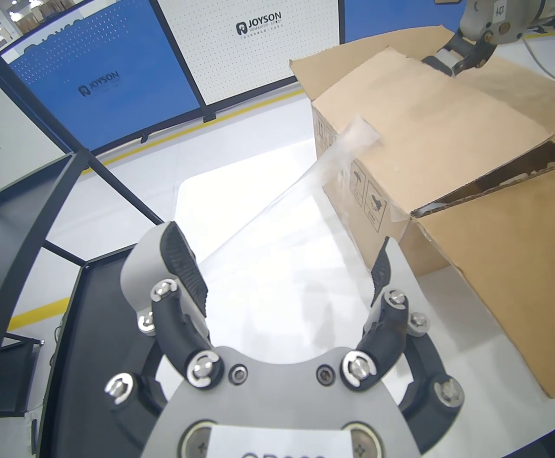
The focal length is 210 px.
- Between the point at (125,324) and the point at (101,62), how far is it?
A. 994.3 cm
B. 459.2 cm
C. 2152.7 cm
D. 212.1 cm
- D
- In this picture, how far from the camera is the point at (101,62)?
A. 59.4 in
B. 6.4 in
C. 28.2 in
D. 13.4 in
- A
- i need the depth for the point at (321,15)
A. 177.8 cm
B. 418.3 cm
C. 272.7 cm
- A
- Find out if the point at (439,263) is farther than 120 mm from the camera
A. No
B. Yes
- B
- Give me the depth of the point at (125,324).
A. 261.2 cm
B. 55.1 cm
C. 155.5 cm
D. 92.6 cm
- B
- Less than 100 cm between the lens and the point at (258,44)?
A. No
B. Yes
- A
